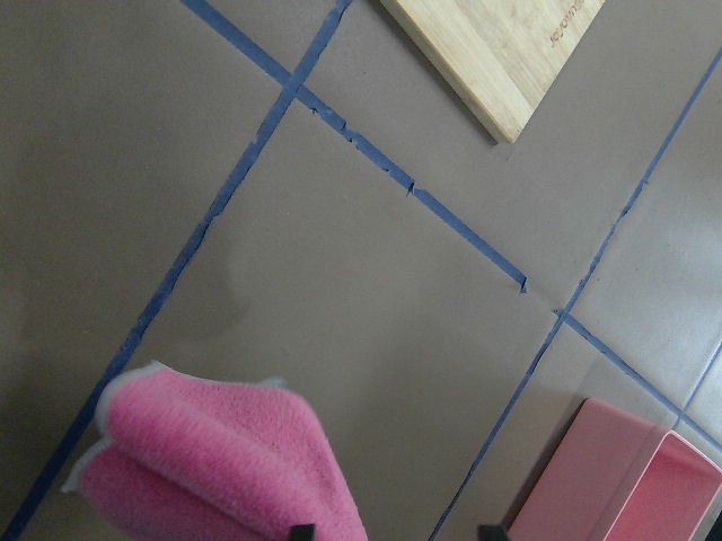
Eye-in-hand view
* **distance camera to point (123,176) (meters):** 0.315
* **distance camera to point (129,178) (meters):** 0.317
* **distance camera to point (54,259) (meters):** 0.309
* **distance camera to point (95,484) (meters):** 0.263
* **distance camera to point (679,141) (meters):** 0.604
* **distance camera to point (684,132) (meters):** 0.604
